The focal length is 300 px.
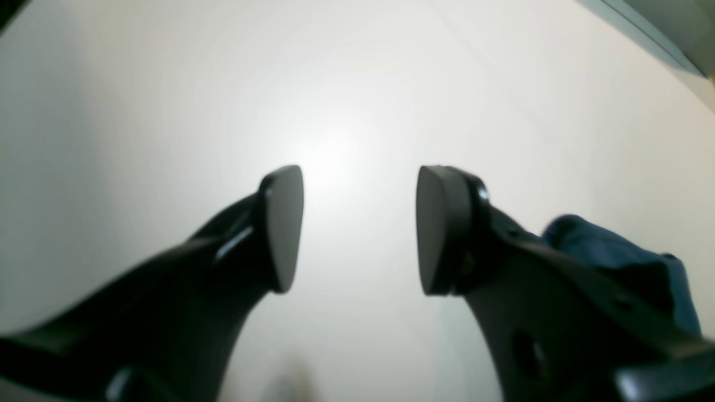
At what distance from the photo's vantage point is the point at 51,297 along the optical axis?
0.179m

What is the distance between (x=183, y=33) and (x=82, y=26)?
0.075 metres

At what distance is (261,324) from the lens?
20.4cm

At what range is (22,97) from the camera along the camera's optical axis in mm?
214

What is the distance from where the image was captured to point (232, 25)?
283 mm

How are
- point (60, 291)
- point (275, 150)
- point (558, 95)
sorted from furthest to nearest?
point (558, 95) > point (275, 150) > point (60, 291)

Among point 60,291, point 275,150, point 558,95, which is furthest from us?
point 558,95

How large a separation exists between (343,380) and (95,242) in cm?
18.7

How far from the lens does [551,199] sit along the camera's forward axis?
32.1 cm

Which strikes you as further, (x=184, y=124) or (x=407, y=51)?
(x=407, y=51)

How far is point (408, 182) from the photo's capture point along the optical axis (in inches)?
10.89

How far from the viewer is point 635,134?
400mm

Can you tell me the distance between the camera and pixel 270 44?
0.941 ft

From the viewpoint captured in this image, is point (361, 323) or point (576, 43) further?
point (576, 43)

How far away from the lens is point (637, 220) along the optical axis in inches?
13.75

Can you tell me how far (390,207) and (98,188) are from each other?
0.213m

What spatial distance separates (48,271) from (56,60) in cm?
16.4

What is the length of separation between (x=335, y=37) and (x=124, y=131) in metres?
0.210

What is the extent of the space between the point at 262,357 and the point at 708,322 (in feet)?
1.518

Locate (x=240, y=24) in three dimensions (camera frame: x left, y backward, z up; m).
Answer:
(0.117, -0.286, 0.170)

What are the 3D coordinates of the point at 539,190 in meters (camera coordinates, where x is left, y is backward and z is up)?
(-0.186, -0.320, 0.015)

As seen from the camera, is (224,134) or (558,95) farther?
(558,95)

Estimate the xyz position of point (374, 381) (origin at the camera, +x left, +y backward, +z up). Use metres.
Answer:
(-0.008, -0.210, -0.123)
